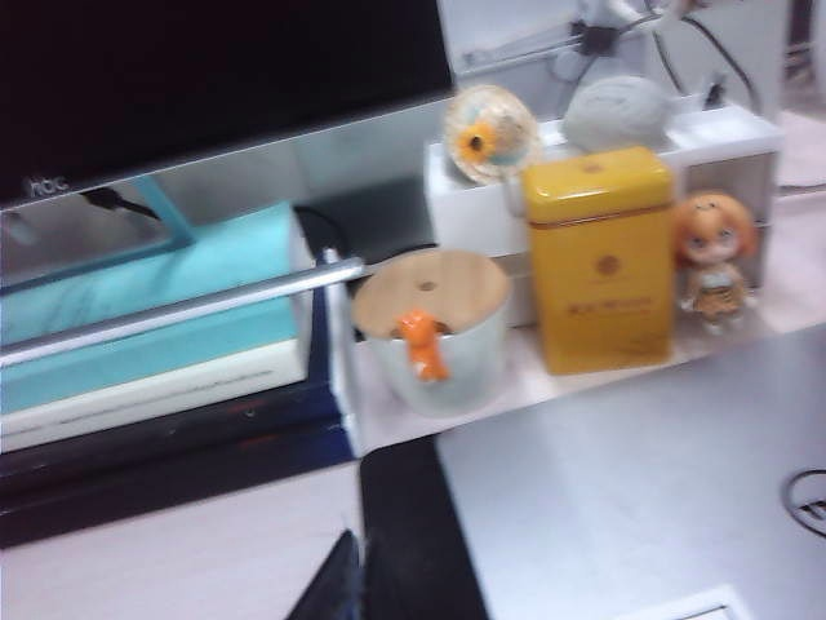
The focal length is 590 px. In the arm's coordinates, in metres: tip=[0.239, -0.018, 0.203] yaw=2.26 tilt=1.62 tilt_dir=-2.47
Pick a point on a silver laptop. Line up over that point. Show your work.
Silver laptop: at (645, 466)
Where the gripper would land: below the image
Offset right in the image ~ 0.089 m
Offset up in the image ~ 0.163 m
Image right, in the arm's axes = (cos(yaw), sin(yaw)) = (cos(2.26), sin(2.26)) = (-0.636, 0.772)
Image up, in the arm's axes = (-sin(yaw), cos(yaw)) = (-0.772, -0.636)
Move = offset right * image right + offset up * image up = 0.089 * (-0.636, 0.772) + 0.163 * (-0.772, -0.636) = (-0.182, -0.035) m
Goal = tip + move = (0.239, -0.018) + (-0.182, -0.035) = (0.057, -0.053) m
Length of the move = sqrt((-0.182)**2 + (-0.035)**2) = 0.185 m
Already lined up (within 0.02 m)? 0.185 >= 0.02, so no
